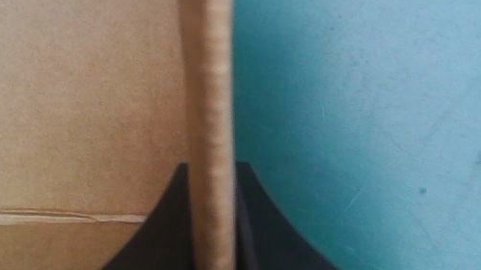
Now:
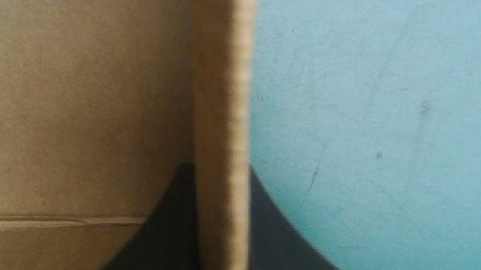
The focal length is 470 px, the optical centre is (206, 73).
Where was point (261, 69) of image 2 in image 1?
[330, 86]
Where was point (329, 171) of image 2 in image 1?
[372, 191]
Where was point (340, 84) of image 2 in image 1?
[400, 117]
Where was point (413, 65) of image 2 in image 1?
[477, 116]
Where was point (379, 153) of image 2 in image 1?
[424, 188]
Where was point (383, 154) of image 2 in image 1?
[427, 190]
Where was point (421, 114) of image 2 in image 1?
[475, 163]
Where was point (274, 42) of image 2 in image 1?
[347, 67]
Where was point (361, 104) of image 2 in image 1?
[416, 139]
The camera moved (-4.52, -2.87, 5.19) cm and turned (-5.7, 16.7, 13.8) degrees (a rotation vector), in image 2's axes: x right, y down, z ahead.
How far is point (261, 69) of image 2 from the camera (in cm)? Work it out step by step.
Match in image 1: (330, 86)
Lens distortion: small
With the camera's turn undone = (330, 86) rotated by (5.7, -16.7, -13.8) degrees = (186, 27)
Disparity in x = 186 - 261 = -75 px
Pixels from centre = 186 - 206 = -20 px
Depth = (focal length * move right - pixels from centre * move ahead) / disparity = (470 * (-4.52) - (-20) * 5.19) / (-75) = (-2124.4 - (-103.8)) / (-75) = -2020.6 / (-75) = 26.9 cm
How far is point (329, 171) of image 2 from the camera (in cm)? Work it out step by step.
Match in image 1: (372, 191)
Lens distortion: small
With the camera's turn undone = (372, 191) rotated by (5.7, -16.7, -13.8) degrees = (244, 113)
Disparity in x = 244 - 329 = -85 px
Pixels from centre = 244 - 206 = 38 px
Depth = (focal length * move right - pixels from centre * move ahead) / disparity = (470 * (-4.52) - 38 * 5.19) / (-85) = (-2124.4 - 197.22) / (-85) = -2321.62 / (-85) = 27.3 cm
